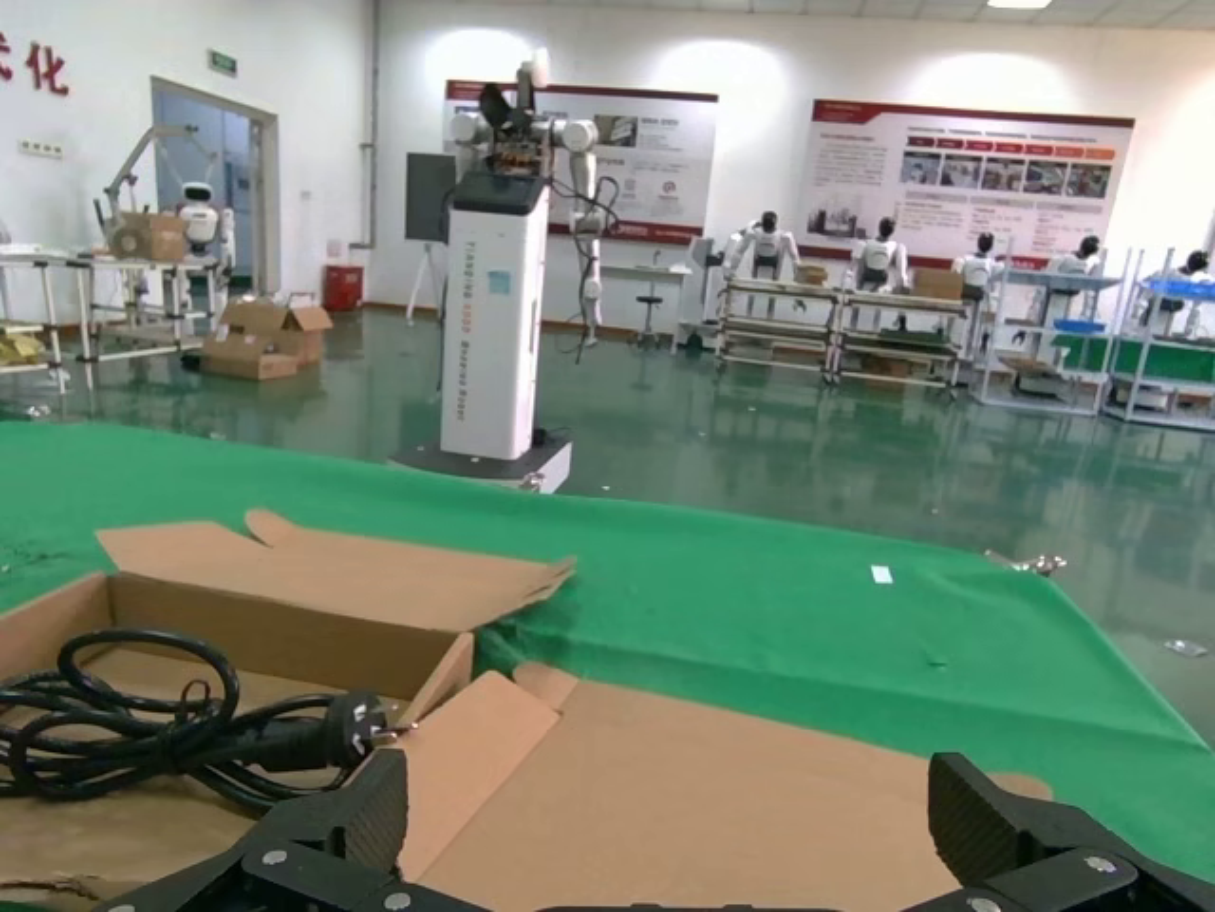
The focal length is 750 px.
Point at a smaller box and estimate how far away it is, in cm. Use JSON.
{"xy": [934, 284], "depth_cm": 576.8}
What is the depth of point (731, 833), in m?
0.363
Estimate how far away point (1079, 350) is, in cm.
535.7
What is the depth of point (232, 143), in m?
5.724
